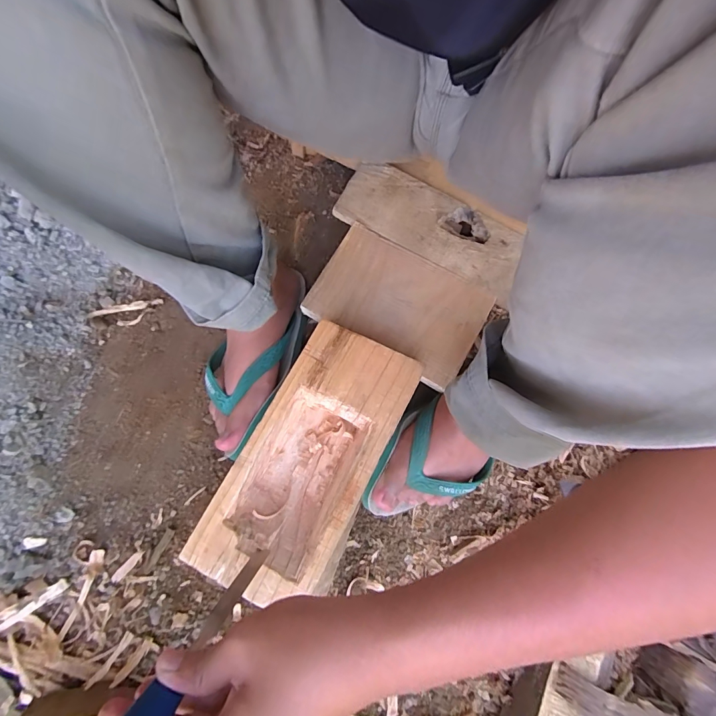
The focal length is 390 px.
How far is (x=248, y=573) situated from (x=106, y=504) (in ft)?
0.72

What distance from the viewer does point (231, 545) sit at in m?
0.35

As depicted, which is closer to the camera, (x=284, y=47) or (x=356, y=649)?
(x=356, y=649)

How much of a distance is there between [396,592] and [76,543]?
1.265ft

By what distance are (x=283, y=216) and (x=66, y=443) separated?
0.39 metres

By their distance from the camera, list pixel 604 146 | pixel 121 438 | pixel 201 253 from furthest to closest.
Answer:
pixel 121 438 > pixel 201 253 > pixel 604 146

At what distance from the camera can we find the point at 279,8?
0.21m

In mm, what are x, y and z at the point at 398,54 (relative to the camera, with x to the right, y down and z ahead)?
(30, -226, 293)

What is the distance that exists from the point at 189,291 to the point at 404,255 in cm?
25.4

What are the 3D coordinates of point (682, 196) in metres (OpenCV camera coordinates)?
(0.073, -0.036, 0.089)

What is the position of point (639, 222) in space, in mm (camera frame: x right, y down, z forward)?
(74, -36, 104)

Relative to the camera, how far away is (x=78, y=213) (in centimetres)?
22.4

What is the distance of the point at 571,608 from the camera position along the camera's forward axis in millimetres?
175

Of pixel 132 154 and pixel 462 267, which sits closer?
pixel 132 154

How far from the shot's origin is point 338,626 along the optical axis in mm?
205

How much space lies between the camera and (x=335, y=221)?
567mm

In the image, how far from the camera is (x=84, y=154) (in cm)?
19.9

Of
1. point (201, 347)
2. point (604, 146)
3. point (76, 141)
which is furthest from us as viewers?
point (201, 347)

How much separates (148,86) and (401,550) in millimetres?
456

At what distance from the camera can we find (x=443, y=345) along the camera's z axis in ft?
1.46

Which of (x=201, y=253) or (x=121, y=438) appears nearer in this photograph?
(x=201, y=253)

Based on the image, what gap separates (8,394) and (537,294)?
0.54 meters

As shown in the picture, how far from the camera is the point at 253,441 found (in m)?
0.37
